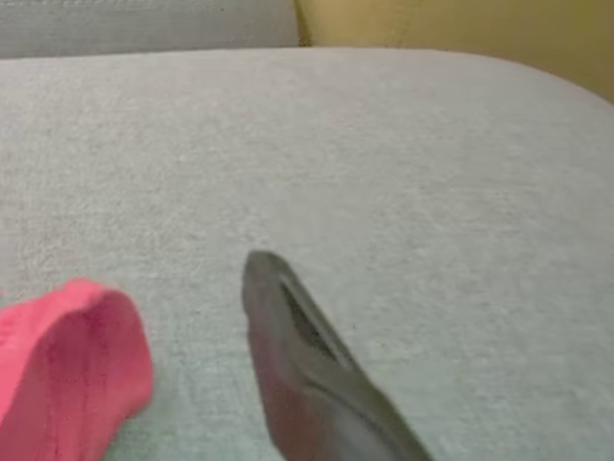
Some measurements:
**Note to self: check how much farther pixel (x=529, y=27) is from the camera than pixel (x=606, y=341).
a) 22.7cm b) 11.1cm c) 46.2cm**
a)

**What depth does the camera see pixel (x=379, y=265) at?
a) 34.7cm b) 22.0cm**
b)

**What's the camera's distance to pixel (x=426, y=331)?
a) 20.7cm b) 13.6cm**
a)

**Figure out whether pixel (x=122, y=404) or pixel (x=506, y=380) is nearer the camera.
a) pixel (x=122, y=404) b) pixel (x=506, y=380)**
a)

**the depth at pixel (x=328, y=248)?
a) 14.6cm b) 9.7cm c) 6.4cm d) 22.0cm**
d)

